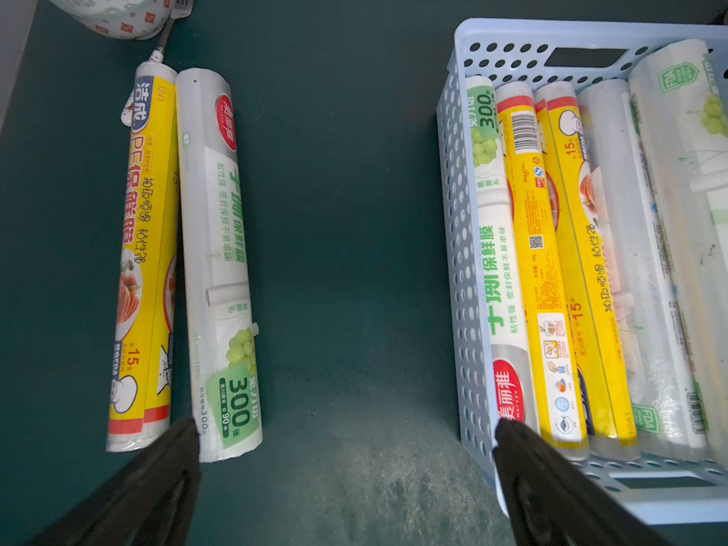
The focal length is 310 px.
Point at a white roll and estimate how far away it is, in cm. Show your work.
Location: (219, 265)
Opposite edges: (209, 69), (230, 457)
Size in the image = √((230 - 209)² + (457 - 69)²) = 389 px
Real size ≈ 29.7 cm
Distance from the camera = focal length · real size / size in the image = 310 · 29.7 / 389 = 23.7 cm
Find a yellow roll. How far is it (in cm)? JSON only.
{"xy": [147, 265], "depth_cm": 24.3}
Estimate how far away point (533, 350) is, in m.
0.240
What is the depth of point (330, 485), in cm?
24.8
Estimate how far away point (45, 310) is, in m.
0.268
